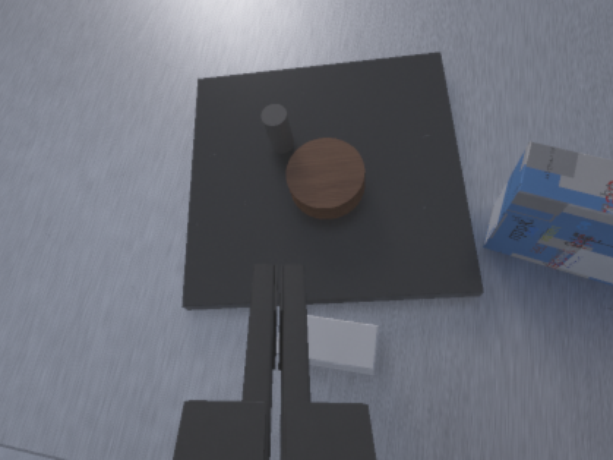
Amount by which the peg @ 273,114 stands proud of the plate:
38 millimeters
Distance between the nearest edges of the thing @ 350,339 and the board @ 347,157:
10 millimeters
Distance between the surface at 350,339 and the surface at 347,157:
119 millimeters
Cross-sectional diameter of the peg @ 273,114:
18 millimeters
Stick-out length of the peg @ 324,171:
19 millimeters
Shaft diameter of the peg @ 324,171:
53 millimeters
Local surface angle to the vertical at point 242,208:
90 degrees
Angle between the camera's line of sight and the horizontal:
69 degrees
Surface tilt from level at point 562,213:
90 degrees
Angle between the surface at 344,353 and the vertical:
90 degrees
